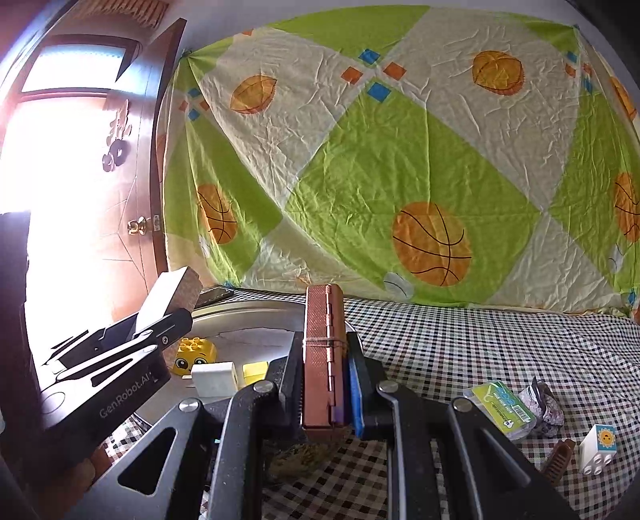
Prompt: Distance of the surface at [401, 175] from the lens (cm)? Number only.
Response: 40.7

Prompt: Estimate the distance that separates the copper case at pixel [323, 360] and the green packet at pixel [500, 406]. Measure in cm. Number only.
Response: 19.8

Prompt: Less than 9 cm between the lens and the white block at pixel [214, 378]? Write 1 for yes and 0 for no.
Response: 0

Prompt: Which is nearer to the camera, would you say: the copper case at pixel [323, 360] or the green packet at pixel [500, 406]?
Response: copper case

